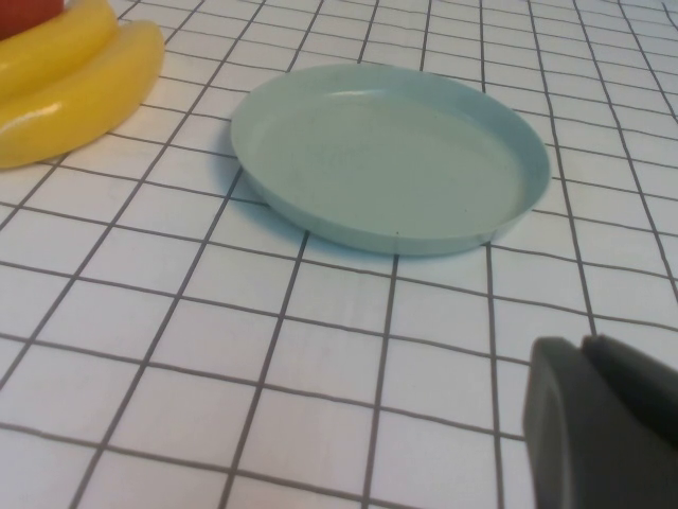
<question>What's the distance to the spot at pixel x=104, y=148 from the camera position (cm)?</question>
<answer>39.1 centimeters</answer>
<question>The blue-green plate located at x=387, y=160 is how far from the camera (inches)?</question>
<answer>15.9 inches</answer>
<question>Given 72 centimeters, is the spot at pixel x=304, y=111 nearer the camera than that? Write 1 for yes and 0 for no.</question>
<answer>1</answer>
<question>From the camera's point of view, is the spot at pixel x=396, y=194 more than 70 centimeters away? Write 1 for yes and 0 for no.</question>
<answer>0</answer>
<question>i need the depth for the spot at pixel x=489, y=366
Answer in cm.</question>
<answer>29.3 centimeters</answer>
